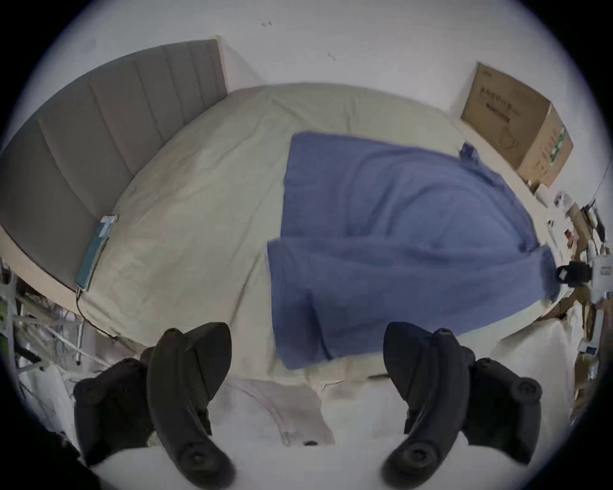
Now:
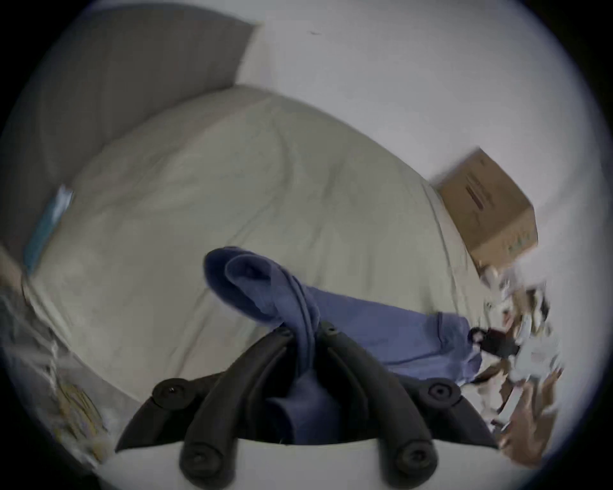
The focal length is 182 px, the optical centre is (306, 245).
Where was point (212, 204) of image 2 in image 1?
[244, 170]
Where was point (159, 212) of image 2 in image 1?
[197, 192]
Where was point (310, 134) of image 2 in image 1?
[314, 100]
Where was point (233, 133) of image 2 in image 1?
[244, 120]
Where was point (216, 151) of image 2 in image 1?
[234, 137]
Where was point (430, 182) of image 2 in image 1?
[451, 112]
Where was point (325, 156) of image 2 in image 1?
[336, 111]
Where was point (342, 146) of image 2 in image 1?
[349, 100]
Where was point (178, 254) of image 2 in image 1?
[223, 214]
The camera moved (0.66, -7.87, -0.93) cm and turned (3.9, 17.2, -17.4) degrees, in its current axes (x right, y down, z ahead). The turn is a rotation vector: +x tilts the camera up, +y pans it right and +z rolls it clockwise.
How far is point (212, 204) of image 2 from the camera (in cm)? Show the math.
In image 1: (244, 170)
Lens distortion: too large to triangulate
Depth by eye ≈ 25.1 cm
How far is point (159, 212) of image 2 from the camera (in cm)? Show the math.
In image 1: (197, 192)
Lens distortion: too large to triangulate
Depth by eye ≈ 20.4 cm
